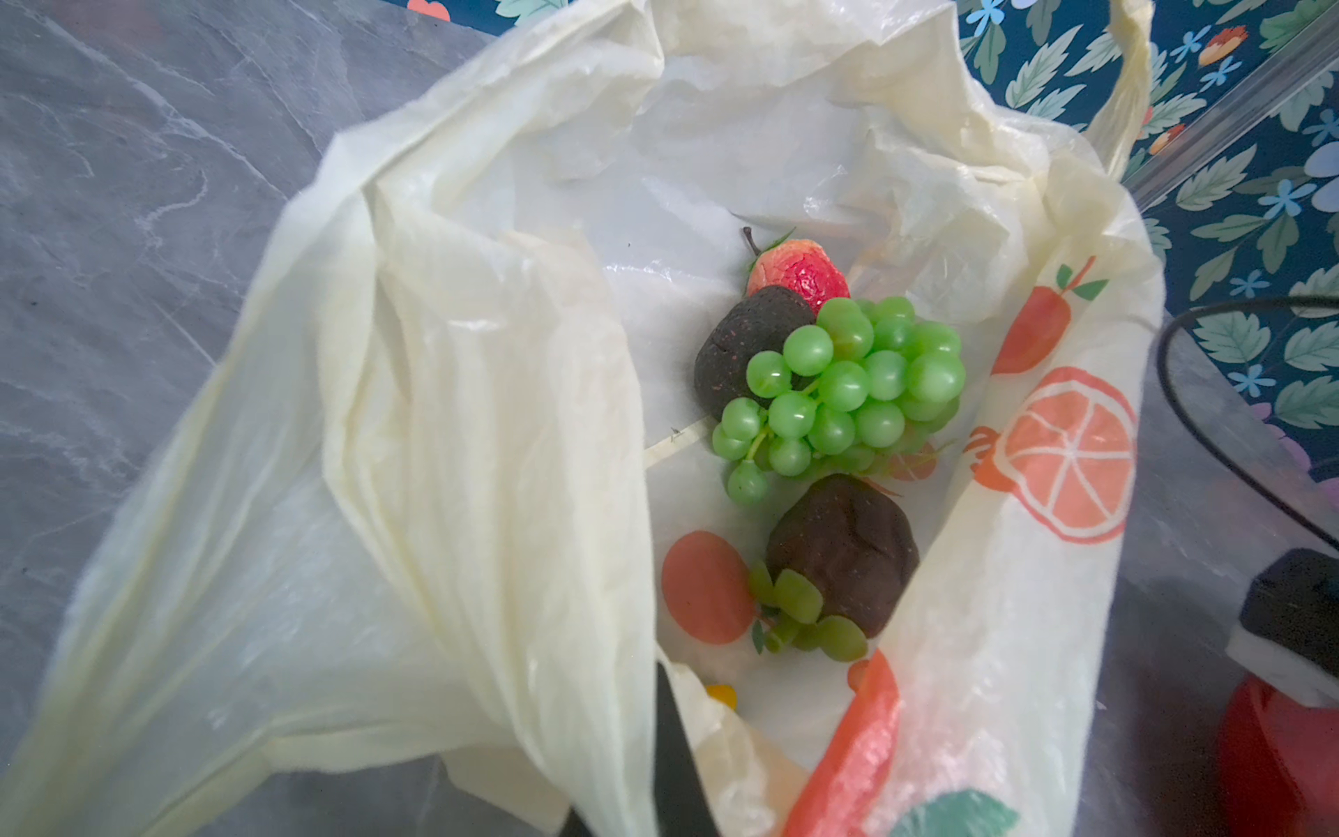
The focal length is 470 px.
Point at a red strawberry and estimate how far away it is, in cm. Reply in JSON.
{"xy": [792, 266], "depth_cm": 26.3}
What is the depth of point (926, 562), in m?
0.104
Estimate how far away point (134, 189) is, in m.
0.210
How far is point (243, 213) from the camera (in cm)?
22.1
